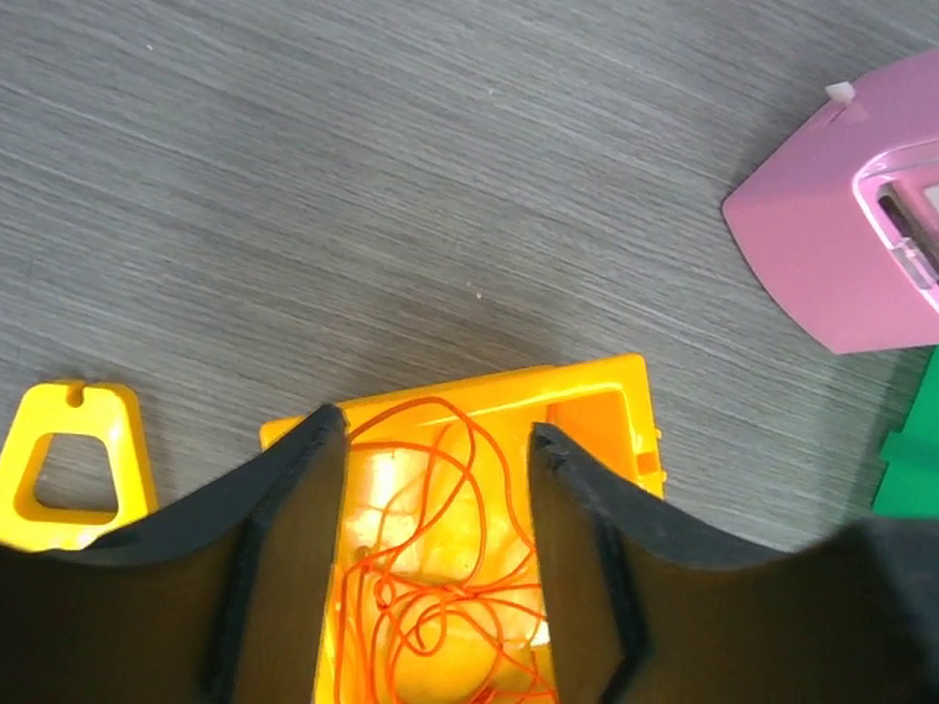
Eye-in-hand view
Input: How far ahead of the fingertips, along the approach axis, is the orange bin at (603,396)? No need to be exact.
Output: Approx. 4 cm.
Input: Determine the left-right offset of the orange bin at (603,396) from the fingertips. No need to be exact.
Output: Right 5 cm.
